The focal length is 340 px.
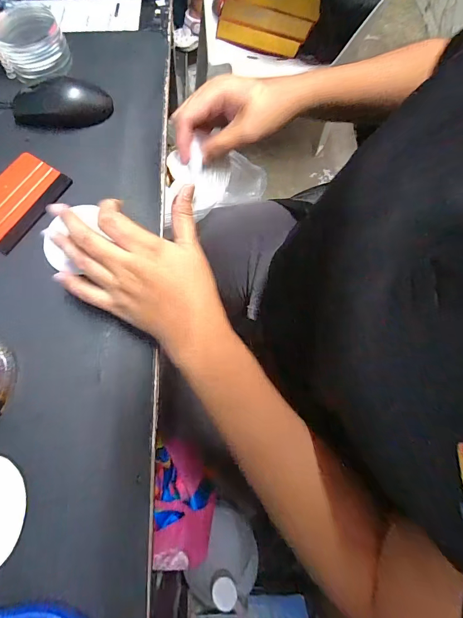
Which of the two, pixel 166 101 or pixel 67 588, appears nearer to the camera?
pixel 67 588

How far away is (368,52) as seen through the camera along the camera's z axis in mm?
1334

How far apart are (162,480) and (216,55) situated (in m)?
0.910

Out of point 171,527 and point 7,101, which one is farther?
point 171,527

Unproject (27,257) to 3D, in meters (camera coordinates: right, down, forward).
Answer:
(-0.219, -0.059, 0.331)

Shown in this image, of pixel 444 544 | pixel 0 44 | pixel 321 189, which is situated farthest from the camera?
pixel 321 189

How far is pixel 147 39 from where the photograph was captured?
0.366 metres

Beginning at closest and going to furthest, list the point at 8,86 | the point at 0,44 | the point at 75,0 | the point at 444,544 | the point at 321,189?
the point at 444,544
the point at 0,44
the point at 8,86
the point at 75,0
the point at 321,189

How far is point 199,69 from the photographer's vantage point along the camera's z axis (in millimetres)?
1056

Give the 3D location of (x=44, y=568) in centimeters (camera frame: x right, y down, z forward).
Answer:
(-13.5, 17.0, 27.4)

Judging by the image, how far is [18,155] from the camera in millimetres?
325

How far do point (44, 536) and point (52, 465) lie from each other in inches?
1.65

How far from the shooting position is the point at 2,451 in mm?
283

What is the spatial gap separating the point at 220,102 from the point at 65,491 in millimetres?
338

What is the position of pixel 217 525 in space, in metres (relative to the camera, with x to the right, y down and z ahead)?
(-0.037, 0.338, 0.691)

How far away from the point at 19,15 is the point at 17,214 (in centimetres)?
25.7

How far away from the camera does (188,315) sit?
0.879 feet

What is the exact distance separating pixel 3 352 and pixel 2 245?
0.107 meters

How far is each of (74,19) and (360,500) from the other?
62.7cm

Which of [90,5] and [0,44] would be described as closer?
[0,44]

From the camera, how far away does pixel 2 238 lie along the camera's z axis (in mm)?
303

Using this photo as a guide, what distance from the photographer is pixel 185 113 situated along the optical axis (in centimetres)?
26.2

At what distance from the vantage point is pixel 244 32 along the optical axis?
670mm
